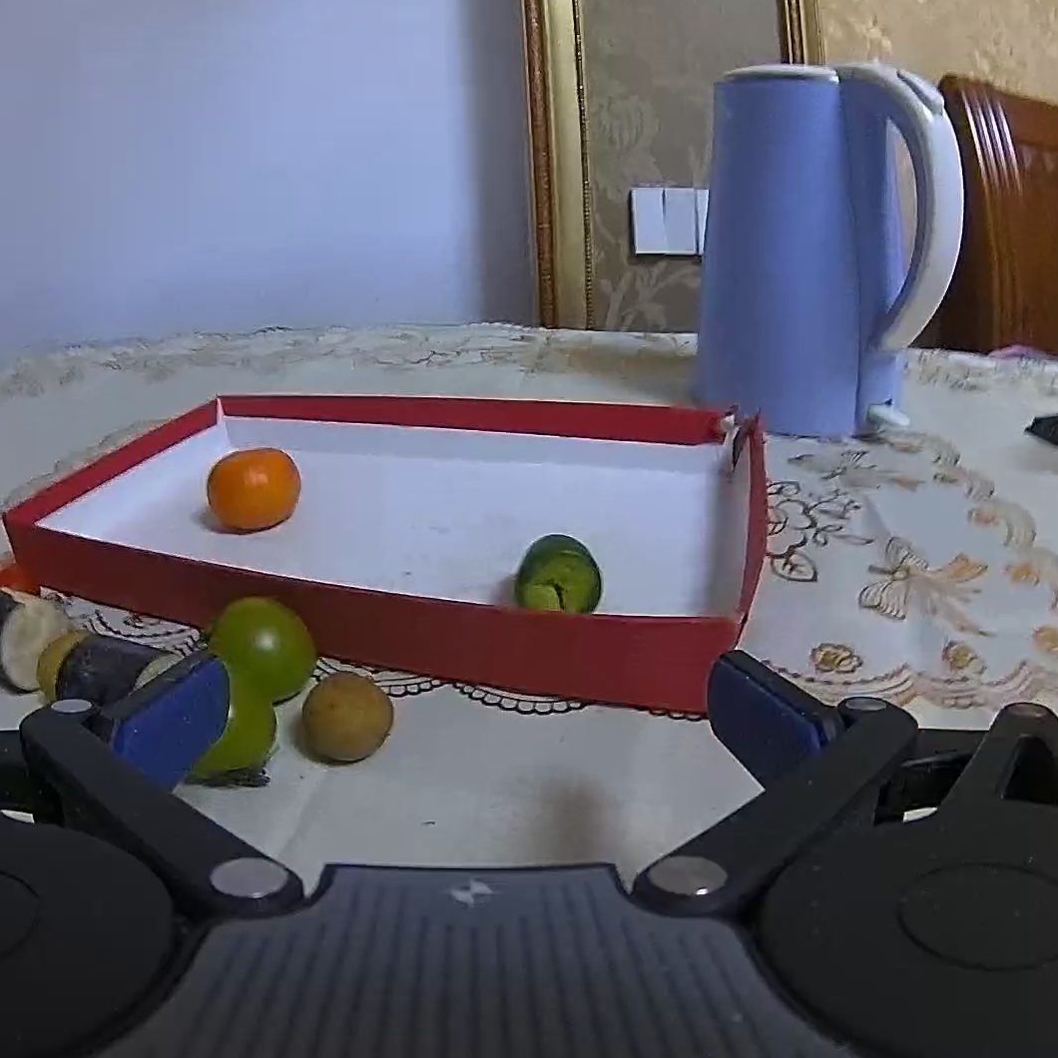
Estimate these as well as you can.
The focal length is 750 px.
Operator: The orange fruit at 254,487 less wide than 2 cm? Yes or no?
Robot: No.
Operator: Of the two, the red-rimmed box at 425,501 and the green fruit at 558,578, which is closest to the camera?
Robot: The green fruit.
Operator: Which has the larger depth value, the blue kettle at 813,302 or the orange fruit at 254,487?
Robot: The blue kettle.
